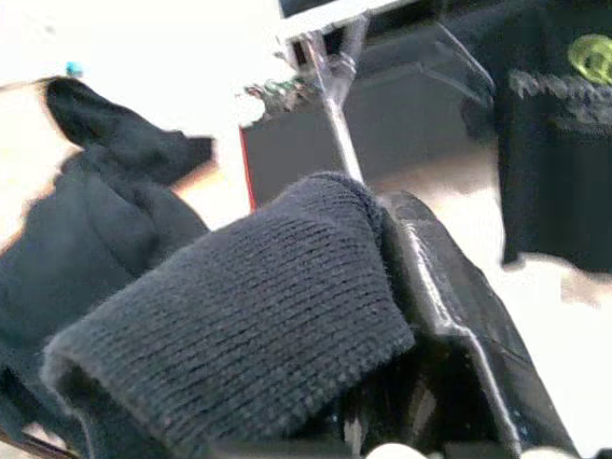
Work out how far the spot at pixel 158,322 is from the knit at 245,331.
1.3 centimeters.

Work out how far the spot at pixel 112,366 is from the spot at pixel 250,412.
2.1 centimeters.

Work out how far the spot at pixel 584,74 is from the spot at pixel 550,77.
5.6 centimeters.

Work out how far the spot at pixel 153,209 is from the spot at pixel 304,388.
25.6 centimeters.

